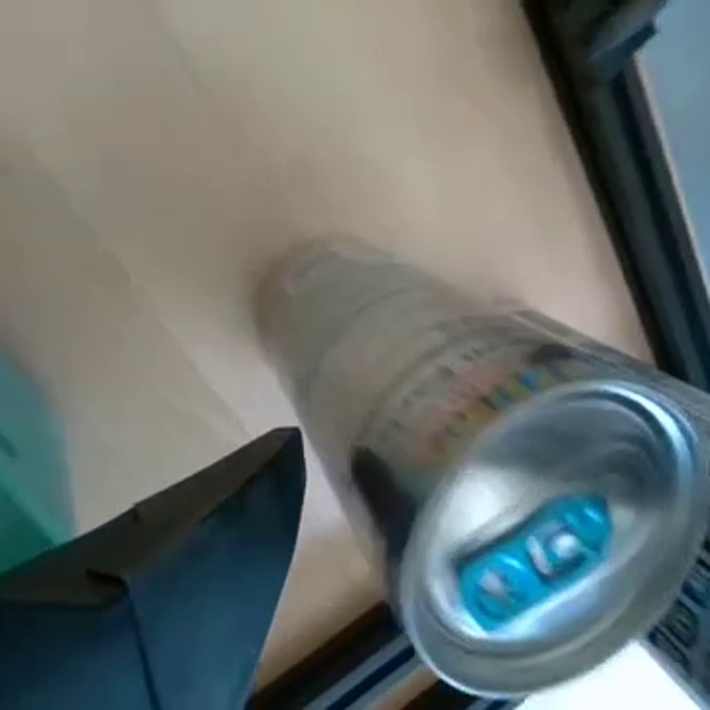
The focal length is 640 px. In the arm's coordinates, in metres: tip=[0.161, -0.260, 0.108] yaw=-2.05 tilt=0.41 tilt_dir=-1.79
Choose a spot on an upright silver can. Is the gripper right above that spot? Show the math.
Upright silver can: pixel (405, 375)
Spot straight below the gripper: (509, 462)
Error right in the image ~ -0.017 m
Error up in the image ~ 0.016 m
Image right, in the arm's axes = (cos(yaw), sin(yaw)) = (cos(-2.05), sin(-2.05)) = (-0.461, -0.887)
Image up, in the arm's axes = (-sin(yaw), cos(yaw)) = (0.887, -0.461)
Move = error right * image right + error up * image up = -0.017 * (-0.461, -0.887) + 0.016 * (0.887, -0.461) = (0.022, 0.008) m
Target = tip + move = (0.161, -0.260) + (0.022, 0.008) = (0.183, -0.252) m
Length of the move = sqrt(0.022**2 + 0.008**2) = 0.023 m
Lined up (within 0.02 m)? 0.023 >= 0.02, so no
